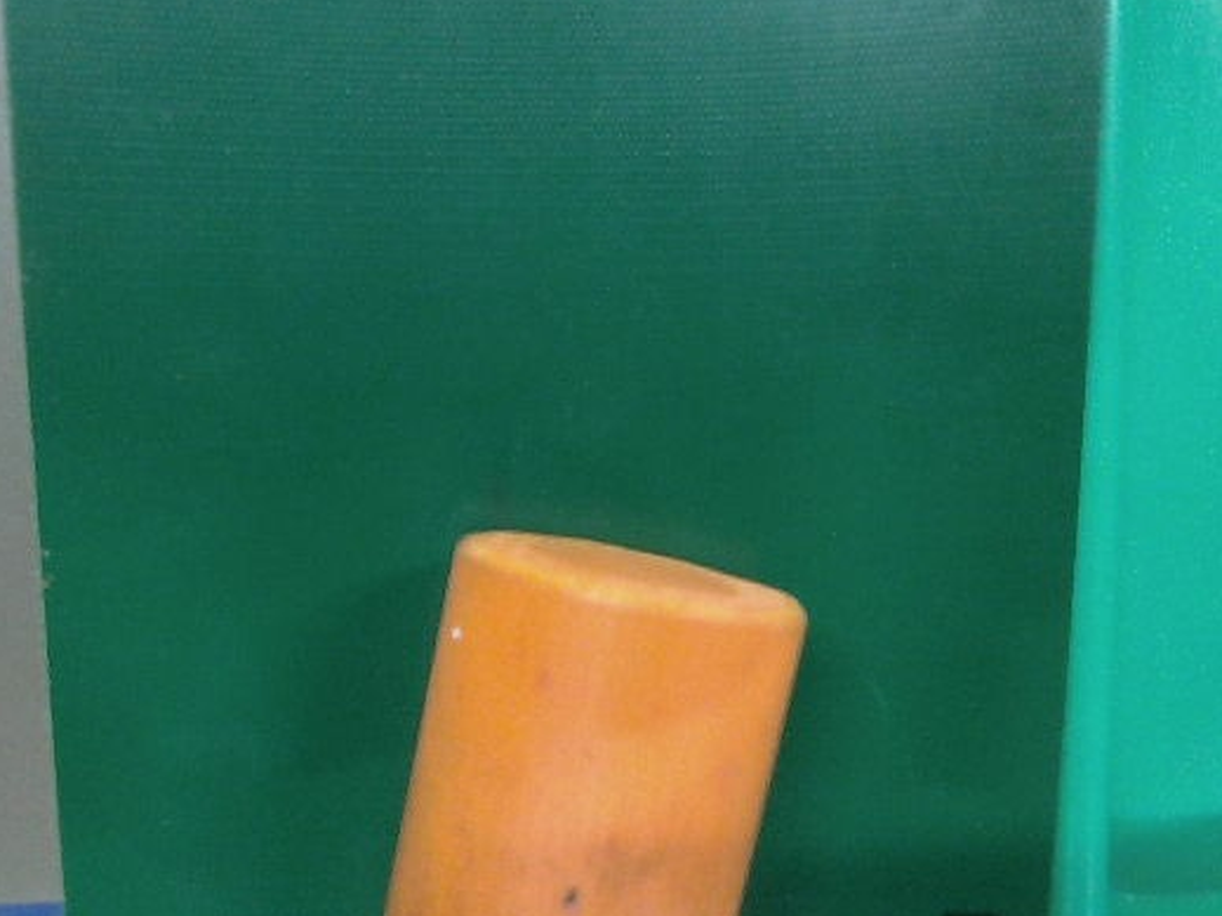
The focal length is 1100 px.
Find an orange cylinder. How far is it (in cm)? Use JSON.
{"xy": [575, 811], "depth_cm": 13.4}
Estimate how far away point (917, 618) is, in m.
0.159
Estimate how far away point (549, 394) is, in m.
0.155
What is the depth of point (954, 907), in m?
0.166
